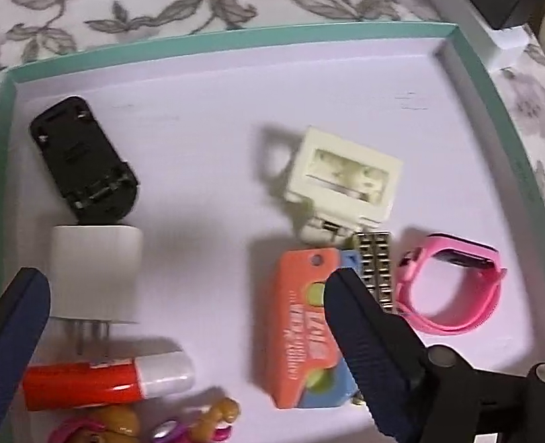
Between the spot at (81,431) and the spot at (219,433), the one that comes first in depth is the spot at (81,431).
The spot at (68,13) has a depth from the camera of 9.1in.
The camera sees the spot at (426,97) at a depth of 9.7in.
Measured from the camera, the spot at (339,263) is 6.9in away.
Looking through the camera, the spot at (19,73) is about 7.2in away.
